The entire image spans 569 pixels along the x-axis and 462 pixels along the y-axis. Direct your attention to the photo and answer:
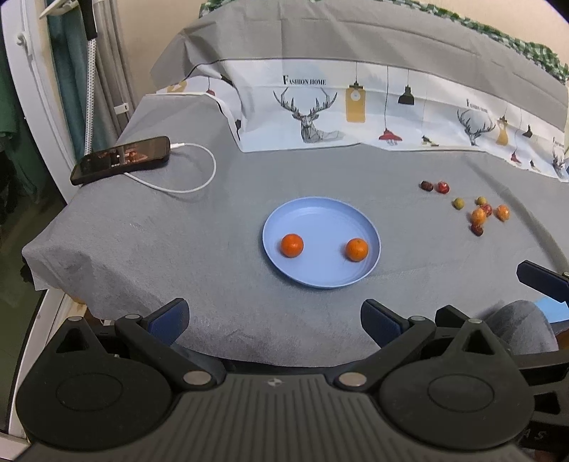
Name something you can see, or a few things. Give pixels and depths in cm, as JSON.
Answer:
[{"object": "grey worktop", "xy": [248, 177], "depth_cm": 56.8}]

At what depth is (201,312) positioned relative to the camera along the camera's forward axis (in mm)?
279

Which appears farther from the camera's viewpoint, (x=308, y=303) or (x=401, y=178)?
(x=401, y=178)

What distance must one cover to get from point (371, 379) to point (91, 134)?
2.731 feet

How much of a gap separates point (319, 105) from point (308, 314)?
611 millimetres

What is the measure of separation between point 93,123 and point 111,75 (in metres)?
0.174

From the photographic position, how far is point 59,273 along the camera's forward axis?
24.3cm

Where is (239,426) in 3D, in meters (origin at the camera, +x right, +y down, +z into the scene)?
(-0.008, 0.039, 0.044)

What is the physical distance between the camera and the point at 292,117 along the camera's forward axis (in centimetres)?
70.8

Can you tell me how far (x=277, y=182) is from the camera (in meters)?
0.563

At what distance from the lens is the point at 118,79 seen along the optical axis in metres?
0.731

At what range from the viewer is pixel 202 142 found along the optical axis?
1.442 ft

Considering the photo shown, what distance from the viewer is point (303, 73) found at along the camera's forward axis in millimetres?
654

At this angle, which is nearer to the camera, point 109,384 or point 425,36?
point 109,384

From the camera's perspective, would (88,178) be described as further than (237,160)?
No

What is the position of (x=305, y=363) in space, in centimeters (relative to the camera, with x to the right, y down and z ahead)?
(3.6, 16.4, 31.4)

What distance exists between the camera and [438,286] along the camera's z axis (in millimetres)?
385

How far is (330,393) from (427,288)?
1.341ft
